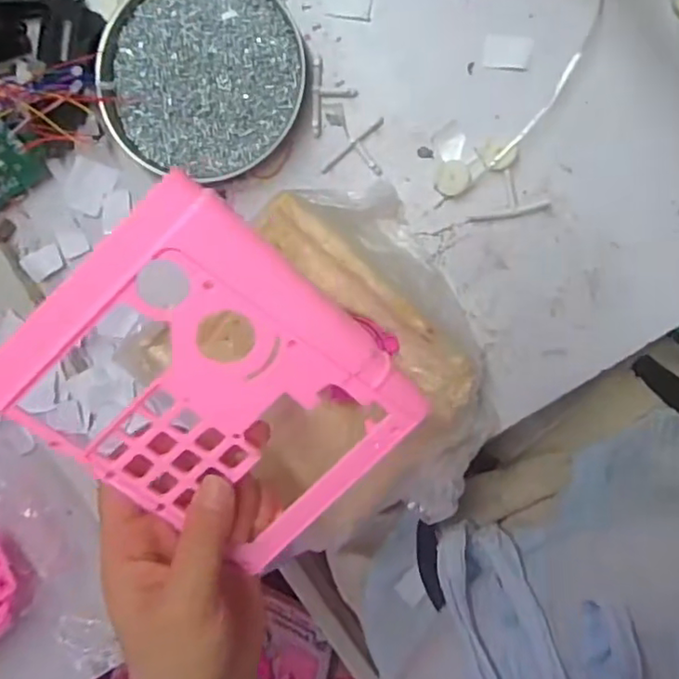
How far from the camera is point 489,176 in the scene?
0.38 m

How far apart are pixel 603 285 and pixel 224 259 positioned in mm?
248

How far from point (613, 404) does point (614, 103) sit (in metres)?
0.21

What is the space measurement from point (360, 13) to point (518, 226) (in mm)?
175

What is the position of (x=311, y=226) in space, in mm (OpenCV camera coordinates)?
(-17, -70, 370)

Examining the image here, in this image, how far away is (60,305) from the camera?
250 mm

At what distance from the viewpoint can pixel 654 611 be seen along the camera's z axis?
0.27m

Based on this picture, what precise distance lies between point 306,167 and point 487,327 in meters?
0.16

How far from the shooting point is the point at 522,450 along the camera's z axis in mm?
470

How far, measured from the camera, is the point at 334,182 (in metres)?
0.40

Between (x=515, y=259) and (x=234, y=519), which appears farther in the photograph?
(x=515, y=259)

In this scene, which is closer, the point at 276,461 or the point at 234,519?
the point at 234,519

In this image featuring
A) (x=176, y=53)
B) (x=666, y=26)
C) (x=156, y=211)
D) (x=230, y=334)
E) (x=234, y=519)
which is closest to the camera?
(x=156, y=211)

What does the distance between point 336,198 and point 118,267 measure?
0.18 meters

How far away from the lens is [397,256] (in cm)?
38.6

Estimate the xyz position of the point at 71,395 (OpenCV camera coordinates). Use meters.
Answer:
(-0.186, 0.037, 0.444)

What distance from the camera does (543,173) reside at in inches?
14.74

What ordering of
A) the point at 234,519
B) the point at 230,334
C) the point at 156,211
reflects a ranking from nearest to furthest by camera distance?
the point at 156,211, the point at 230,334, the point at 234,519

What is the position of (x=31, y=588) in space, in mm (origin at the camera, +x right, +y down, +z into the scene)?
(-214, 172, 459)

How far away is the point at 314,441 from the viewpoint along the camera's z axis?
0.40 m

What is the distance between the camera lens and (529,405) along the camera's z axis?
0.39 metres

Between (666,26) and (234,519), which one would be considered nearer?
(234,519)

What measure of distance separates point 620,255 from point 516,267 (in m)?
0.07
